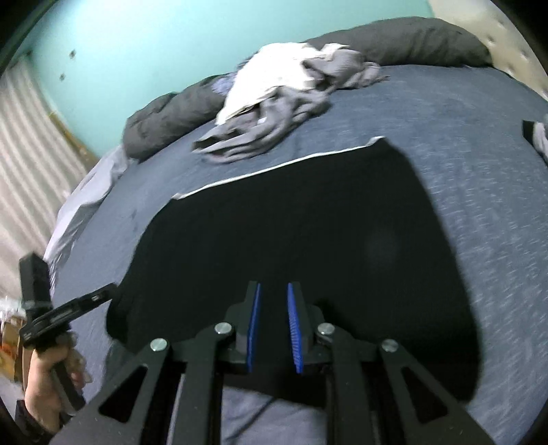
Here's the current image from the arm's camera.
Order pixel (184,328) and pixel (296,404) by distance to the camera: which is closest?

pixel (296,404)

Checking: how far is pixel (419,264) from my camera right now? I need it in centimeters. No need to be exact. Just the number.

14

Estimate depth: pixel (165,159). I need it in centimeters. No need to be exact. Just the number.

68

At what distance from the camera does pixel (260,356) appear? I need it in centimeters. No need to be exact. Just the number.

15

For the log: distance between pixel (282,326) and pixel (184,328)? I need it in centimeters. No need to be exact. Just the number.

11

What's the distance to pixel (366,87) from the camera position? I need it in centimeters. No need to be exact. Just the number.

43

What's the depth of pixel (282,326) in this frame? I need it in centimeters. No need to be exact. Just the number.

16

